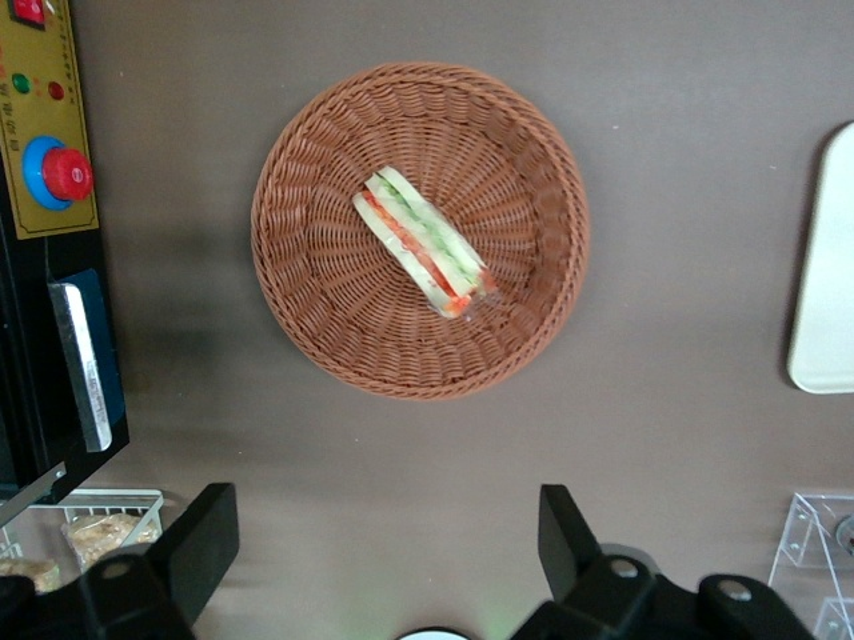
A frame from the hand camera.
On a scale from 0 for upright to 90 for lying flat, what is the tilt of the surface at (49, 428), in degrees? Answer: ~5 deg
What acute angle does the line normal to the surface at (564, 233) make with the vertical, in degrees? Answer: ~64 deg
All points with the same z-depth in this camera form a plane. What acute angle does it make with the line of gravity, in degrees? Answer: ~72 deg
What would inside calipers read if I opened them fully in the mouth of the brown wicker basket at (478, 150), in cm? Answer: ~27.4 centimeters
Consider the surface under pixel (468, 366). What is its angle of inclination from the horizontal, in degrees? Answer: ~62 deg
